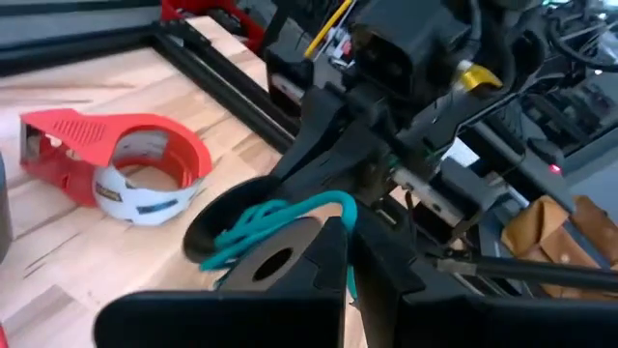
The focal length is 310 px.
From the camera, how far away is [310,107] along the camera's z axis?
209mm

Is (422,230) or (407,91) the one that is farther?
(422,230)

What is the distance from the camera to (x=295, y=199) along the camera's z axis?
184 millimetres

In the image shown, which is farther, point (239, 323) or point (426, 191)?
point (426, 191)

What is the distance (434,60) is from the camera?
0.166m

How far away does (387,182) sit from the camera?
0.214m

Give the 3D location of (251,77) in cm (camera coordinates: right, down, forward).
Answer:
(-9.6, -15.9, 50.0)

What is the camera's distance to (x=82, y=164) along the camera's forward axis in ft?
0.863

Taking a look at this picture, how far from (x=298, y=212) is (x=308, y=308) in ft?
0.342

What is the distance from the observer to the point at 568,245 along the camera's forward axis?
3.819 feet

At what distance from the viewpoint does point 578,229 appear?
1249 mm

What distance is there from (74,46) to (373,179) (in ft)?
1.159

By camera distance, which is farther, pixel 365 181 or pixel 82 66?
pixel 82 66

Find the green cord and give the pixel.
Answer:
[346, 211]

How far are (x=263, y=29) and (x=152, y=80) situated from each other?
2.070 m

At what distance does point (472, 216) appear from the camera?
0.173 meters

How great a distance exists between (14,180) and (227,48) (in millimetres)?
360

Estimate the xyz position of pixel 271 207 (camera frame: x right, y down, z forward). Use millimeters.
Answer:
(-22, 16, 171)
